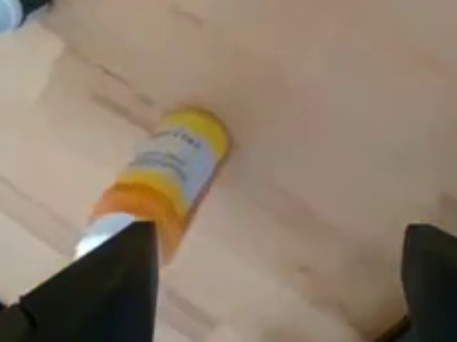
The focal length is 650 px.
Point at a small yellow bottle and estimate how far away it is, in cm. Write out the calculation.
Position in the image: (157, 192)
Edges: (122, 174), (190, 210)
Size in the image = sqrt((190 - 122)^2 + (210 - 174)^2) = 77 px
True size: about 2.9 cm
Depth = focal length * true size / size in the image = 650 * 2.9 / 77 = 24.5 cm
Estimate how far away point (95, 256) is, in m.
0.09
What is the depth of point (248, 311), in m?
0.34
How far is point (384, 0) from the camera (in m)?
0.25
